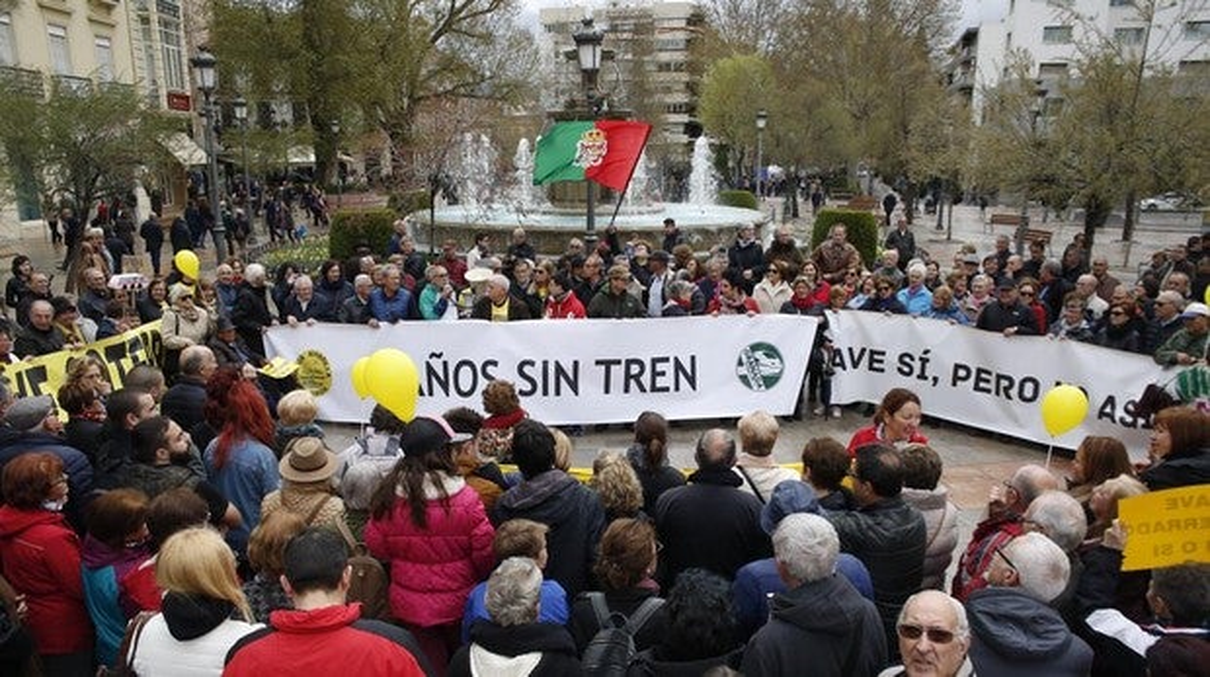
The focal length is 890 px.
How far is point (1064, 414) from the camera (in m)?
5.70
